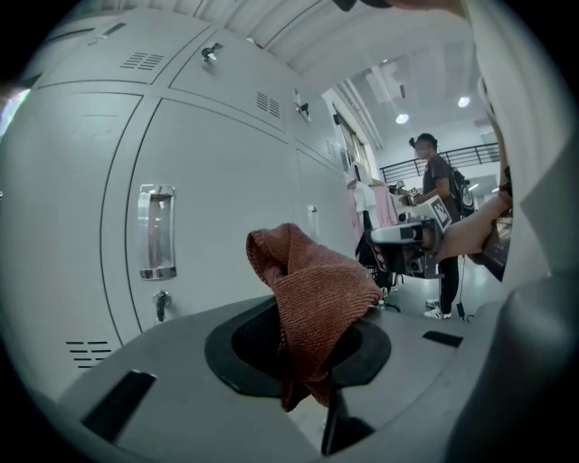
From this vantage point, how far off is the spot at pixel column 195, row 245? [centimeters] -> Roughly 14.7 centimeters.
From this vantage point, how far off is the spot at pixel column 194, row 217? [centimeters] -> Roughly 14.8 centimeters.
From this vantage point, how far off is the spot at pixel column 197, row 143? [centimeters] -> Roughly 15.1 centimeters.
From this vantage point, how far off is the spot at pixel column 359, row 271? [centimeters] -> Roughly 7.8 centimeters.
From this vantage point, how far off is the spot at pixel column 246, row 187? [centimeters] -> Roughly 20.4 centimeters.
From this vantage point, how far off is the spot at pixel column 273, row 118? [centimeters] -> Roughly 26.1 centimeters.
